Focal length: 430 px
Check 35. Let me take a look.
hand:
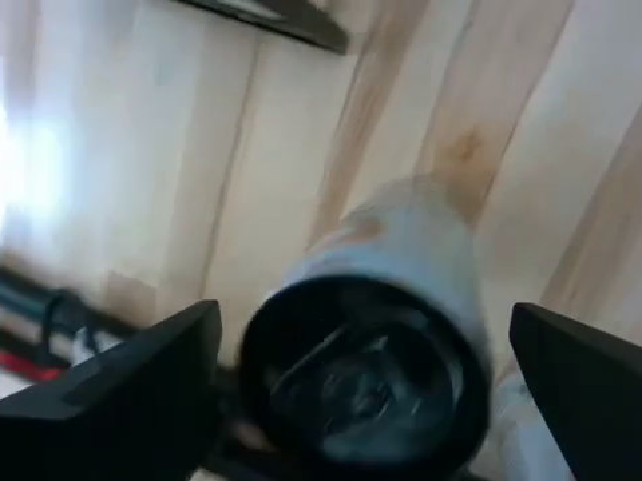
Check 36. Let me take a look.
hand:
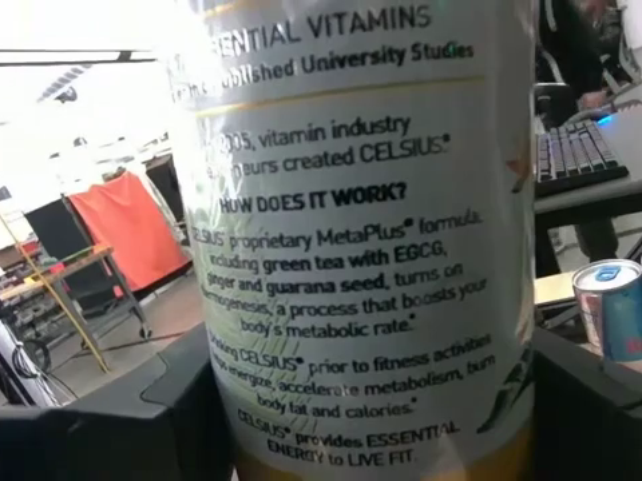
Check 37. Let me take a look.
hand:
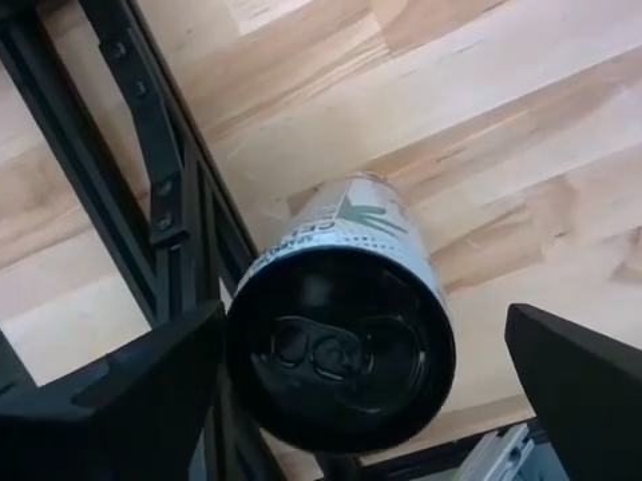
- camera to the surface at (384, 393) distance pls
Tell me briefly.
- The camera is 0.101 metres from the surface at (384, 393).
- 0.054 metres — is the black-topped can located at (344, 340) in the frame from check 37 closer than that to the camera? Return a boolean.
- false
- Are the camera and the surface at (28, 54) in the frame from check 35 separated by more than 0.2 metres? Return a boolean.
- true
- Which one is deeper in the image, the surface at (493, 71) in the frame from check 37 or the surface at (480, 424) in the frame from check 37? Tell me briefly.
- The surface at (480, 424) in the frame from check 37 is further.
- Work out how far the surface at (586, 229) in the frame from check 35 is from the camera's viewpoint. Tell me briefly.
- That's 0.212 metres.
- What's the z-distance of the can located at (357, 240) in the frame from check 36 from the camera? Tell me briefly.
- The camera is 0.056 metres from the can located at (357, 240) in the frame from check 36.
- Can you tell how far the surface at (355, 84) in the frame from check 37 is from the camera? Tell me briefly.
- It's about 0.233 metres away.
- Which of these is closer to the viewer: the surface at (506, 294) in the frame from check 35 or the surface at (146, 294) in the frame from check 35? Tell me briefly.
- Looks like the surface at (506, 294) in the frame from check 35.
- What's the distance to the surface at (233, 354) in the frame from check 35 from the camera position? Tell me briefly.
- Approximately 0.292 metres.
